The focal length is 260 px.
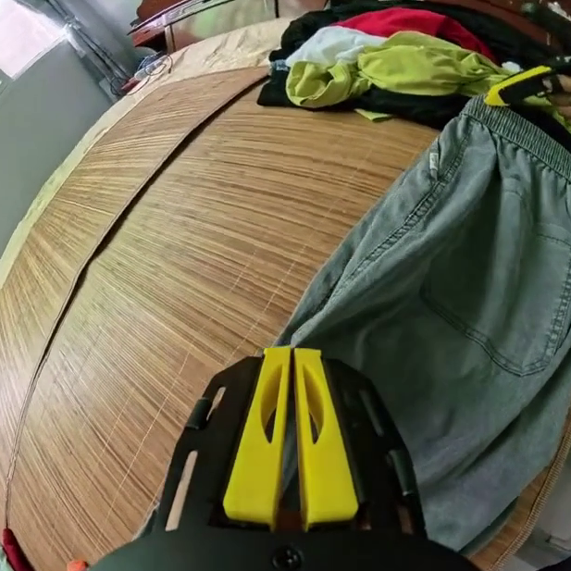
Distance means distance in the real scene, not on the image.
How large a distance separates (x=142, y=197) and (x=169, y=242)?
0.608 feet

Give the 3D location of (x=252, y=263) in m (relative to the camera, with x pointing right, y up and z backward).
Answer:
(-0.045, 0.031, -0.354)

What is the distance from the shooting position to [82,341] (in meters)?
0.388

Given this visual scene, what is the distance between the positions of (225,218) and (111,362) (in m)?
0.290

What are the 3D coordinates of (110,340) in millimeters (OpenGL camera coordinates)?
(-290, -74, -369)

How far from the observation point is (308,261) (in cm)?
33.2

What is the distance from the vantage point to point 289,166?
0.428 m

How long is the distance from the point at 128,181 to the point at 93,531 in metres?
0.734

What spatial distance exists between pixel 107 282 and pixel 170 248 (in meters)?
0.148

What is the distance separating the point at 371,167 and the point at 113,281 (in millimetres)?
473

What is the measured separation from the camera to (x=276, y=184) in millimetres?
415

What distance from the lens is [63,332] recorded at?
0.416 m

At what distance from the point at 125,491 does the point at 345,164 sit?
598 mm

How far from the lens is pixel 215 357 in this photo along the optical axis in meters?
0.304

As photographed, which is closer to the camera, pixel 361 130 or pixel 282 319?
pixel 282 319

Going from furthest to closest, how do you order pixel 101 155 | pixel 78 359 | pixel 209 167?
pixel 101 155, pixel 209 167, pixel 78 359

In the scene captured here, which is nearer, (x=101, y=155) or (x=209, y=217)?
(x=209, y=217)

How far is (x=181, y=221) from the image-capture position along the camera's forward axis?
1.427 feet

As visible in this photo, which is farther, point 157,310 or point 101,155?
point 101,155

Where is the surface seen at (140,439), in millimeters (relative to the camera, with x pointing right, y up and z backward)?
(-205, -199, -281)

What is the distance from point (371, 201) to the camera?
0.353 metres

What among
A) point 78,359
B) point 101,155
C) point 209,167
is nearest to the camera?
point 78,359

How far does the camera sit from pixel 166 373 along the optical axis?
1.033 ft
